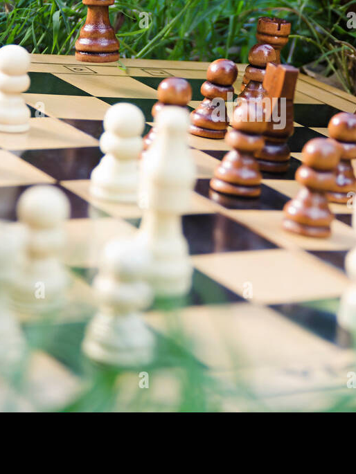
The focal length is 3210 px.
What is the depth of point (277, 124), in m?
1.238
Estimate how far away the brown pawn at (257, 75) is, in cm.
128.5
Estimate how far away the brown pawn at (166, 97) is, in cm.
121.6
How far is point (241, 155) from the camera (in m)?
1.200
